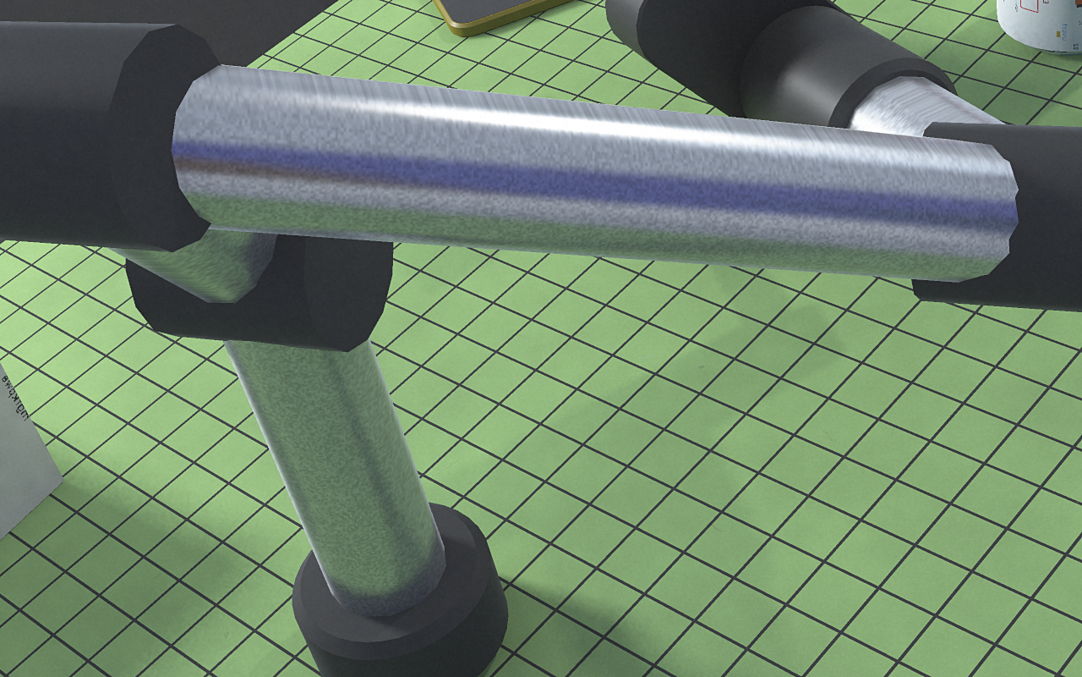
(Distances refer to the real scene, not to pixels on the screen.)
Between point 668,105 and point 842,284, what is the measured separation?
15.6 cm

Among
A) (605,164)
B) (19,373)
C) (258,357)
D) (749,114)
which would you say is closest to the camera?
(605,164)

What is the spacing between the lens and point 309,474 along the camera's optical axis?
0.54 meters

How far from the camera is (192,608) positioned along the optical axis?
65.0 centimetres

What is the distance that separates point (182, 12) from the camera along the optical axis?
2.13m

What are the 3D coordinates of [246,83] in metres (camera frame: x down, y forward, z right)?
(-0.060, 0.424, -0.069)

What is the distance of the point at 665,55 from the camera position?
60.6 cm

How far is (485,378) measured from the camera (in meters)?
0.71

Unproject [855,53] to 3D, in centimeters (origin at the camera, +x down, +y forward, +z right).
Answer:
(-9.1, 57.3, 10.0)

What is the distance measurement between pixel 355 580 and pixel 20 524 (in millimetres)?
195

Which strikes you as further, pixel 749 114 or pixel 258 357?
pixel 749 114

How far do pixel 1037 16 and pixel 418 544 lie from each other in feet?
1.26

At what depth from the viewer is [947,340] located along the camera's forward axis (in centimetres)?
67.3

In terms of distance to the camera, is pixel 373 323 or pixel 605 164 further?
pixel 373 323

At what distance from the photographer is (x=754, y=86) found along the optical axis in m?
0.61

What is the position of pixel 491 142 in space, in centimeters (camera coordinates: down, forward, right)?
(-4.8, 43.9, -1.2)

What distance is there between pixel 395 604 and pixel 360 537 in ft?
0.11

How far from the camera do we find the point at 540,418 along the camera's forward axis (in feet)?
2.25

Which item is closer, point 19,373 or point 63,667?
point 63,667

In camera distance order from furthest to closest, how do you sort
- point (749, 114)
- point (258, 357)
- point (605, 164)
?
point (749, 114) > point (258, 357) > point (605, 164)

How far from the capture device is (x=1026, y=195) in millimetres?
490

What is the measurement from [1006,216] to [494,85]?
1.359 feet

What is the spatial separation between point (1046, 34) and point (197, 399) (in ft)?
1.29
